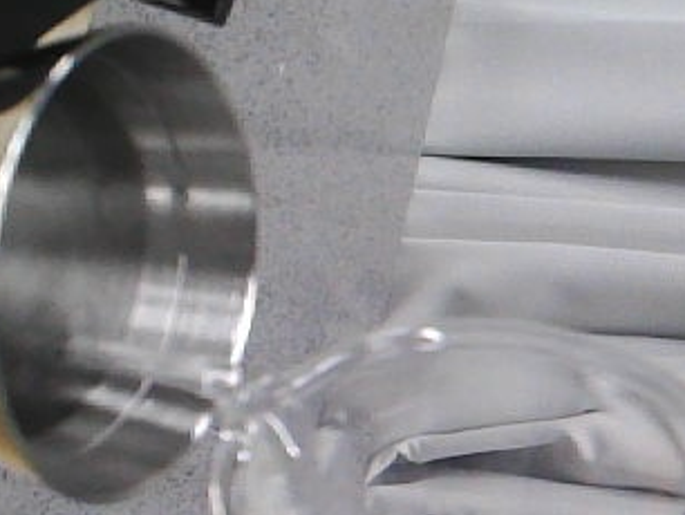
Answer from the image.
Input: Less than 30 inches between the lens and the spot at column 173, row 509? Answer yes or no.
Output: Yes
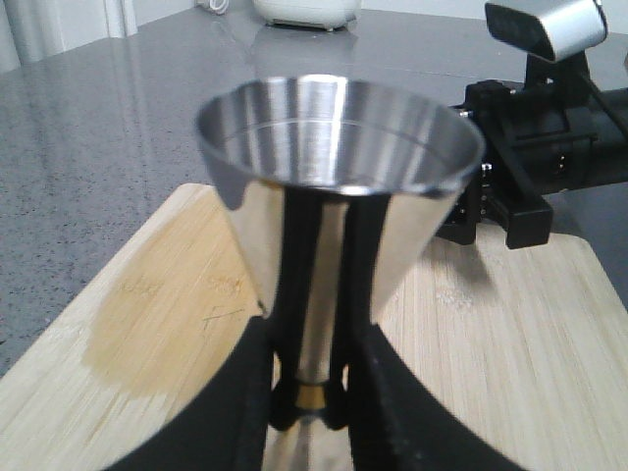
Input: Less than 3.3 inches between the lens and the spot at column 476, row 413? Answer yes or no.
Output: No
